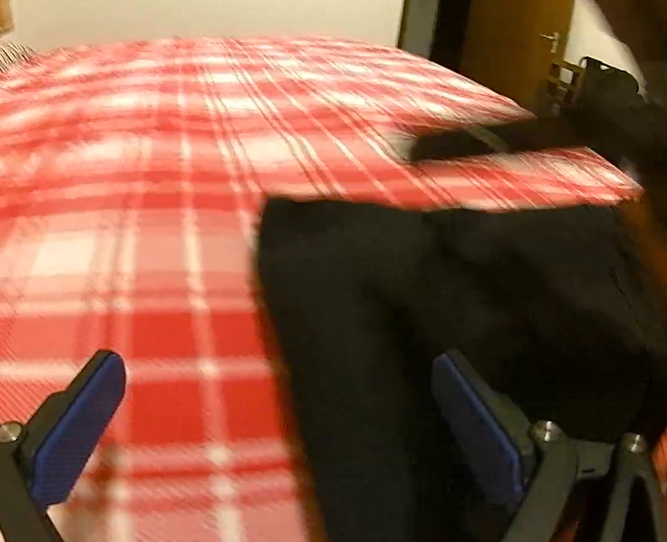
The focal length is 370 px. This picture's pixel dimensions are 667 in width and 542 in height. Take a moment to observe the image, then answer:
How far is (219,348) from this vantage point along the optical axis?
0.530 ft

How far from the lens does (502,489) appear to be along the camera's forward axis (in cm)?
6.6

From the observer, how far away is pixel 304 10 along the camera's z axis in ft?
6.003

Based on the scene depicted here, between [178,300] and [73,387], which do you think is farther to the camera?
[178,300]

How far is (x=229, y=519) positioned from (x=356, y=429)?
2.22 inches

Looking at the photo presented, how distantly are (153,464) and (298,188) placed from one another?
0.235 meters

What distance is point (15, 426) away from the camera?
5.5 centimetres

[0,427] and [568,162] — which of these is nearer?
[0,427]

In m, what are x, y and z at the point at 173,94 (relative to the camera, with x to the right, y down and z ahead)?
(-0.225, -0.256, 0.453)

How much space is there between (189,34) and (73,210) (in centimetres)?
203.1

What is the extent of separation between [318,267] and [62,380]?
13.6 cm

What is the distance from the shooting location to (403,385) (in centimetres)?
13.7

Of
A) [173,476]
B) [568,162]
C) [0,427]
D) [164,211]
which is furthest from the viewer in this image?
[568,162]

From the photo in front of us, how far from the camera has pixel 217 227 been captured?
9.14 inches

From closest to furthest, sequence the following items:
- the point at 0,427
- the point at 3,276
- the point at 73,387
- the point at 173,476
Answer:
the point at 0,427
the point at 73,387
the point at 173,476
the point at 3,276

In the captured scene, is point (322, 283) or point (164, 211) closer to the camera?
point (322, 283)

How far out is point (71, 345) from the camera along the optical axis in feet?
0.455

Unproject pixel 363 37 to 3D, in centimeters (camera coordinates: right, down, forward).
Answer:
(25.6, -152.6, 208.6)

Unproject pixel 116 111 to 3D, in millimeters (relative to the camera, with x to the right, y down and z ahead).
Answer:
(-269, -202, 374)

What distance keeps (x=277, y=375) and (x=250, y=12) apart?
2232 millimetres

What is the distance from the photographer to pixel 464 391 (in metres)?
0.092

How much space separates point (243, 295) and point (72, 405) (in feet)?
0.409

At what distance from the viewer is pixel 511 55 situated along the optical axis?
212.2 centimetres
